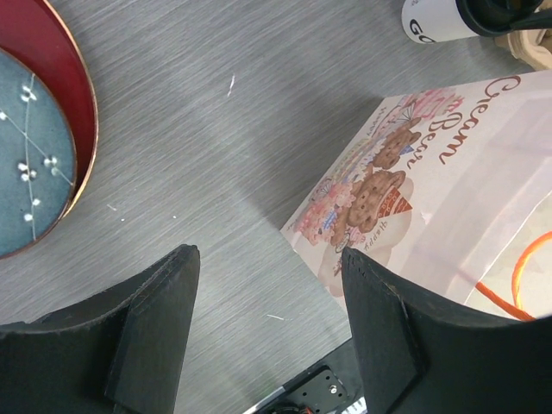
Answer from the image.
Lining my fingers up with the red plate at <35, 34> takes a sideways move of 218mm left.
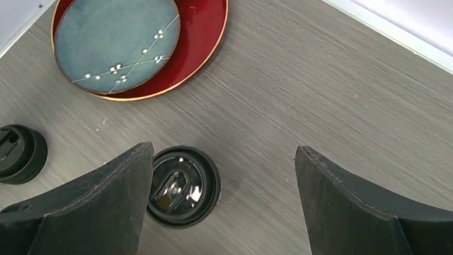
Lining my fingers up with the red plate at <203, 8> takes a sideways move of 41mm left.
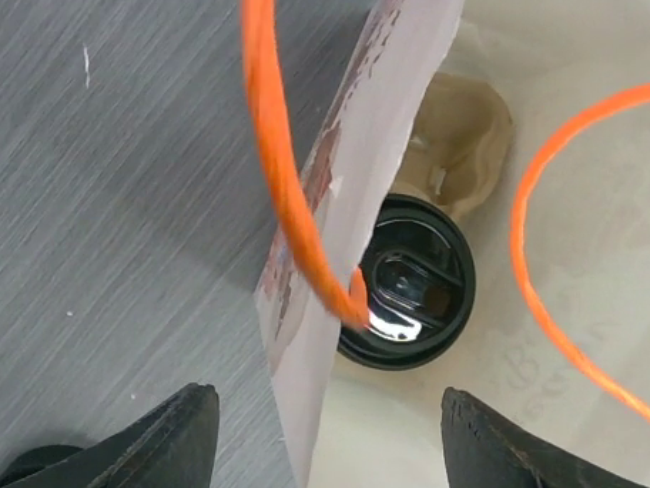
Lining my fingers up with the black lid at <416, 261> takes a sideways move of 42mm right.
